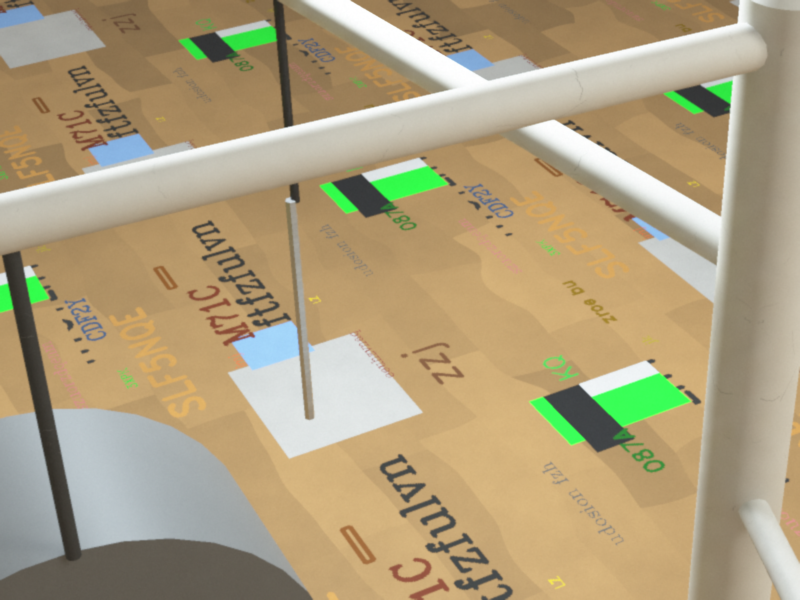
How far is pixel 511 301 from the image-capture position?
69.1cm

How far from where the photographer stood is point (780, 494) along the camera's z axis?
1.221 feet

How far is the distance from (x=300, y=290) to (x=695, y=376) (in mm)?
218

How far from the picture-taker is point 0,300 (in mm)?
708

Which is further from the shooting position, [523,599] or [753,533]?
[523,599]

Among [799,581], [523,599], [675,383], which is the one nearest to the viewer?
[799,581]

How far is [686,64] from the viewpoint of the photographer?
299 mm

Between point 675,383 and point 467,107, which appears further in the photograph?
point 675,383

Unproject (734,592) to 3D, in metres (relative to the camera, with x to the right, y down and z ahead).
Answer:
(0.082, 0.072, 0.384)

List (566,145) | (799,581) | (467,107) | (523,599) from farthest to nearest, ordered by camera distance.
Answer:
(523,599), (566,145), (799,581), (467,107)

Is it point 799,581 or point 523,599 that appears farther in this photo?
point 523,599

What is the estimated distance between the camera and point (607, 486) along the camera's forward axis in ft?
1.92

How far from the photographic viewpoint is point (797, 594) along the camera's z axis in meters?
0.34

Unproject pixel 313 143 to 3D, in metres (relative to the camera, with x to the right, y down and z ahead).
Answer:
(-0.015, -0.027, 0.272)

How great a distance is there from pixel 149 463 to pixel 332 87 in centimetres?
56.7

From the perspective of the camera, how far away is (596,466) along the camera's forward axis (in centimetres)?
59.5

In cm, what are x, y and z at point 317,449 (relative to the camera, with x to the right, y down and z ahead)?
(-3.2, 5.8, 61.0)

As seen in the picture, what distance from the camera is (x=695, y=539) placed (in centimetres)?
38.6

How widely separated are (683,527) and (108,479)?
297 millimetres

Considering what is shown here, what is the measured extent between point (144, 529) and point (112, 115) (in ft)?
1.90

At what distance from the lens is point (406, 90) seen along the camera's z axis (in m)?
0.87

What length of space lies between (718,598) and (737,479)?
0.127 feet

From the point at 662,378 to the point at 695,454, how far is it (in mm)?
49
